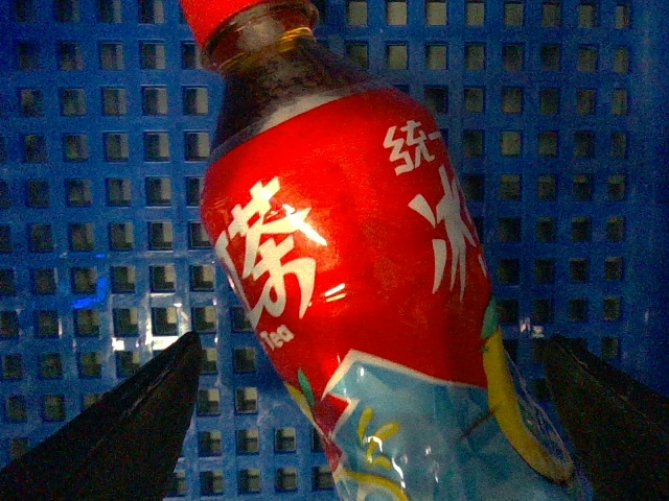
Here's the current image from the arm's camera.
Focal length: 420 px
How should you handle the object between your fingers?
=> Grip it gently but firmly around the middle so the plastic doesn't get crushed or slip.
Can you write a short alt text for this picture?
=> A bottle of tea with a red and light blue label lies over a blue grid of square holes, between two dark gripper fingers.
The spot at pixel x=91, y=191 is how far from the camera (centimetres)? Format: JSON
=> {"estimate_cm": 14.2}
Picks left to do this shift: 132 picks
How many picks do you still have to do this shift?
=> 132 picks
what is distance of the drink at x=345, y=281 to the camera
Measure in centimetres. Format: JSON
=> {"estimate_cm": 8.1}
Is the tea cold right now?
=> I can't tell its temperature from a photo.
